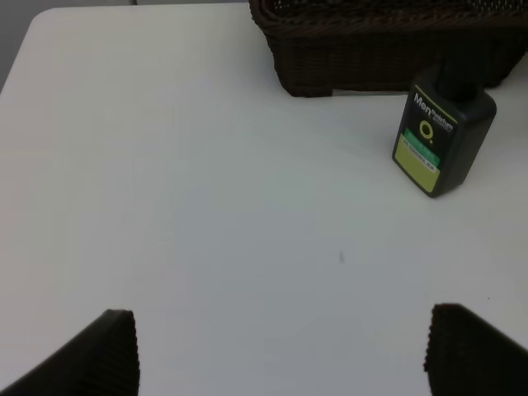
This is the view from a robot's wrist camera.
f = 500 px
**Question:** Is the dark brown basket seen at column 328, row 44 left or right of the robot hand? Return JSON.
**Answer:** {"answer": "right"}

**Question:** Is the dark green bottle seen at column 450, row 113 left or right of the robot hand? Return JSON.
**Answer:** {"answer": "right"}

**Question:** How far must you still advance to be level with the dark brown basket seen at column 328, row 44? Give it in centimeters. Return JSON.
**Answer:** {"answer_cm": 37}

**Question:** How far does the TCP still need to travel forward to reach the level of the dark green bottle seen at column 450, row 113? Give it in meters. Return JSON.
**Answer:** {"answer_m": 0.26}

